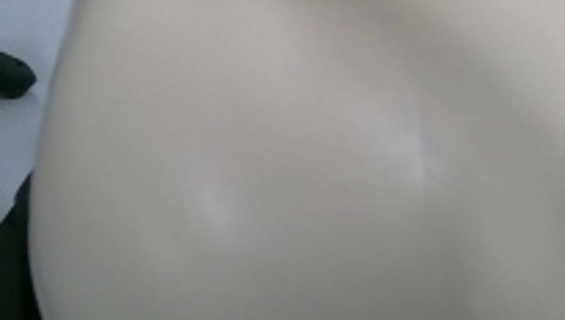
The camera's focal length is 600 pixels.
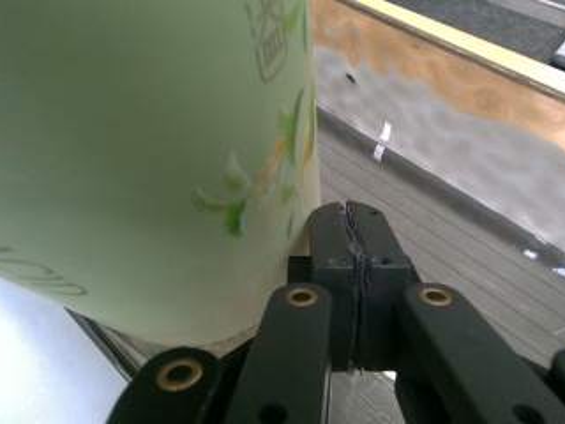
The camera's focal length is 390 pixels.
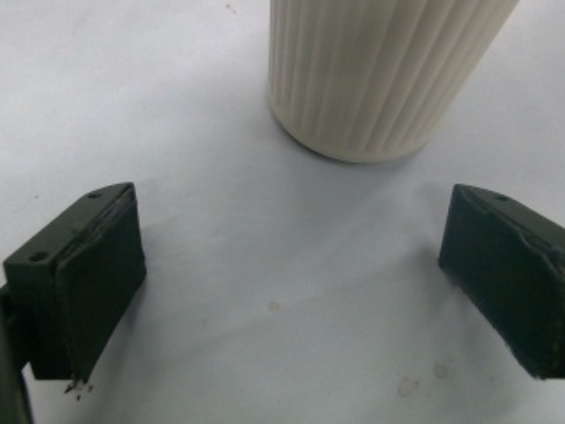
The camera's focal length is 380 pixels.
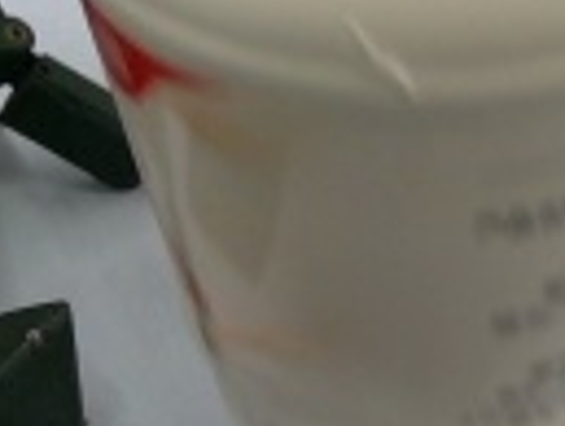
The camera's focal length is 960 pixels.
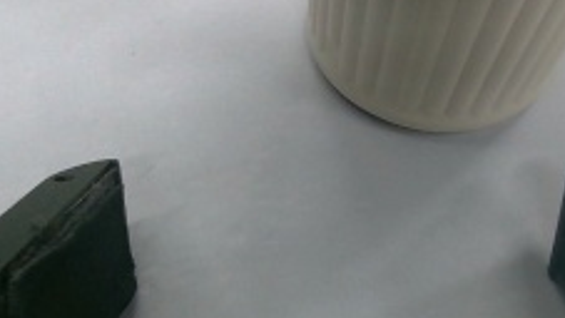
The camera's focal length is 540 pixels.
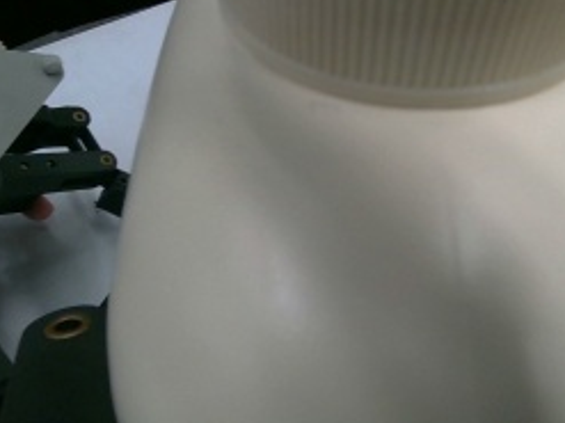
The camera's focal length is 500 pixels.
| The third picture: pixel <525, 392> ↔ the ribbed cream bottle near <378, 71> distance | 9 cm |
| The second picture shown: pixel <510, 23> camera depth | 117 cm |
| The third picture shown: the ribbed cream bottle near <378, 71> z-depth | 9 cm |
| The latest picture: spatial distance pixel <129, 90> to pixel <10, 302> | 14 cm |
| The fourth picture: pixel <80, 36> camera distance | 32 cm |
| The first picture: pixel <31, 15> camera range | 34 cm |
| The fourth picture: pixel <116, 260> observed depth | 26 cm |
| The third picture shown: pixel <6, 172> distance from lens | 11 cm |
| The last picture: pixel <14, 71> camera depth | 15 cm |
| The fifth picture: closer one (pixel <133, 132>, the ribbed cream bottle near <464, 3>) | the ribbed cream bottle near <464, 3> |
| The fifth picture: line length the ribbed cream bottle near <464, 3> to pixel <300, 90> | 4 cm |
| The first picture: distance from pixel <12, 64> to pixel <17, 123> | 3 cm |
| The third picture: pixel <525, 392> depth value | 9 cm |
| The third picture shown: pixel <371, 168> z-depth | 12 cm |
